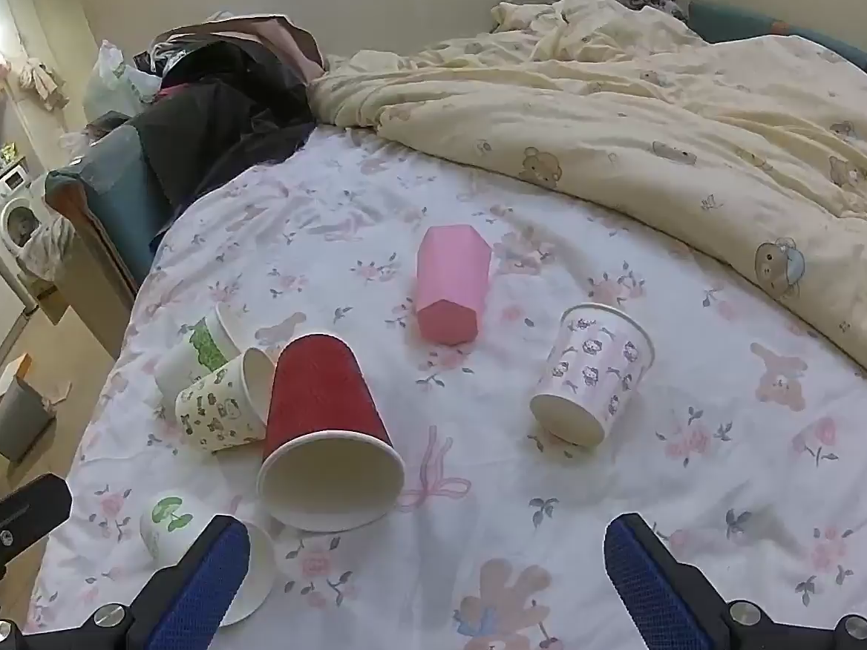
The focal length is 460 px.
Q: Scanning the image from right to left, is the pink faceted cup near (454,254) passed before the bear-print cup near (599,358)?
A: no
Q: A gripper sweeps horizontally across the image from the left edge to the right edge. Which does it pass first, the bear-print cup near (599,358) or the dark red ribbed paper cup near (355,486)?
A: the dark red ribbed paper cup
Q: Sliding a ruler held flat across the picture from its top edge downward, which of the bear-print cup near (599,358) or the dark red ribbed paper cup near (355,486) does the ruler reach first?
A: the bear-print cup
